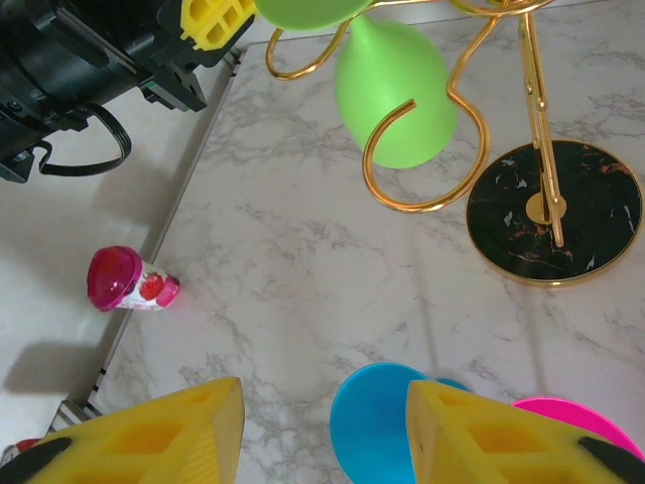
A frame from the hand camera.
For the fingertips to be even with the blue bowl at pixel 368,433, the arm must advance 0.126 m.
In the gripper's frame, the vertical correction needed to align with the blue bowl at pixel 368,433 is 0.161 m down.
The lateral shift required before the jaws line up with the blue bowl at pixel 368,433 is 0.030 m to the right.
